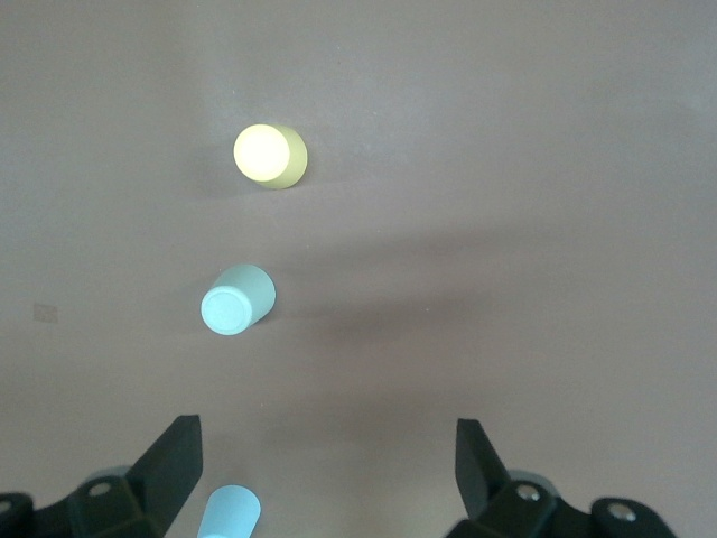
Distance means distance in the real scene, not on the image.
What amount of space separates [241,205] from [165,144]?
114 millimetres

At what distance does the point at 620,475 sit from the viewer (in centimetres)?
60.3

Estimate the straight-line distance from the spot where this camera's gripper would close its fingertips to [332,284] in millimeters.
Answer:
387

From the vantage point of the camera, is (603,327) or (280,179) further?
(603,327)

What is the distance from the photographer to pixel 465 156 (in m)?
0.516

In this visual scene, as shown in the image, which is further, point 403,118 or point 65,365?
point 65,365

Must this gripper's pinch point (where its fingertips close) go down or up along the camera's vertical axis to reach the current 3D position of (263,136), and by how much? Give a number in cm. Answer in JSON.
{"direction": "up", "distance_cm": 19.5}

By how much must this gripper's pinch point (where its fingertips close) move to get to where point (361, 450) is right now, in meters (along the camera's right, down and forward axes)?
(0.011, 0.187, 0.430)

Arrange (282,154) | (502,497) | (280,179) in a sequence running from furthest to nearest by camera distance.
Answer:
(280,179) → (282,154) → (502,497)

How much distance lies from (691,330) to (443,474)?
1.249 ft

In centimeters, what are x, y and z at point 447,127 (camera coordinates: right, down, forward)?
(10.1, -16.9, 50.9)

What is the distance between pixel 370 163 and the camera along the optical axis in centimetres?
51.8

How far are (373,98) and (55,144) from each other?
1.253 feet

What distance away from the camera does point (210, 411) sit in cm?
58.3

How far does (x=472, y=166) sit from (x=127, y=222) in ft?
1.399

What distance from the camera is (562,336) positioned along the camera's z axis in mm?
562

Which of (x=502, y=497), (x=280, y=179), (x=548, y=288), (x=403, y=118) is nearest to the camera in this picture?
(x=502, y=497)

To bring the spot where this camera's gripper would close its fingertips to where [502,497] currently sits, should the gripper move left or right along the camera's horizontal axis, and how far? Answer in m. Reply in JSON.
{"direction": "right", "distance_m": 0.045}

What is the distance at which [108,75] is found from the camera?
19.54 inches

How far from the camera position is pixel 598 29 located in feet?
1.599

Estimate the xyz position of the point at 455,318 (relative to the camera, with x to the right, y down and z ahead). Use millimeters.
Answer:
(121, 62, 556)

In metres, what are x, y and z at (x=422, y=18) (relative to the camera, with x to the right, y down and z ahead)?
(0.069, -0.285, 0.485)

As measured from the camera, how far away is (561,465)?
0.600 meters

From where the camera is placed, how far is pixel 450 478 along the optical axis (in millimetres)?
603

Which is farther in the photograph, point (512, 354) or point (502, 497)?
point (512, 354)

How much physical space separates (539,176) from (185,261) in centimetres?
44.7

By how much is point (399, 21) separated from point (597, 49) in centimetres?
23.0
